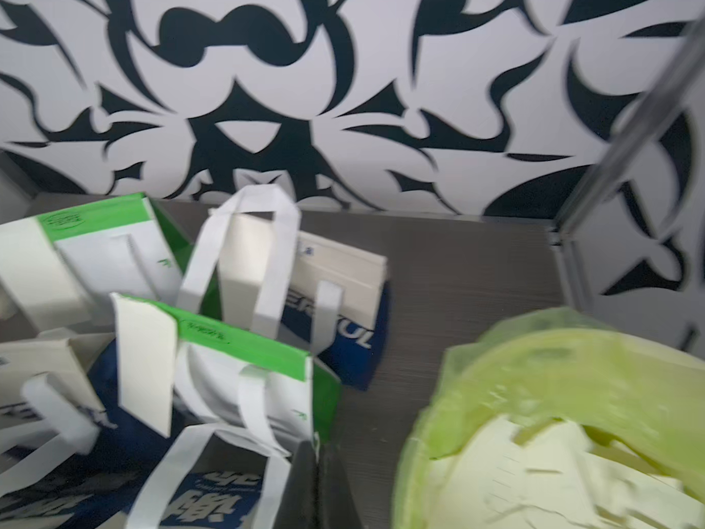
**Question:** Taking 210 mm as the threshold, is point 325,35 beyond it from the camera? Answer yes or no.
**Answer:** yes

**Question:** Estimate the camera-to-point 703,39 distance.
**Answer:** 425 mm

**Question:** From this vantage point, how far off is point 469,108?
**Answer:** 525 mm

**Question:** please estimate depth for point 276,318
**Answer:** 308 mm

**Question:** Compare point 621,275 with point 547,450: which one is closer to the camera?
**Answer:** point 547,450

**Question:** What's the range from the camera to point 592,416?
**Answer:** 261 mm

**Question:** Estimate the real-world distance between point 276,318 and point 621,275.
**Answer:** 572 mm

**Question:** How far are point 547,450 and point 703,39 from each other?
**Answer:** 472 mm

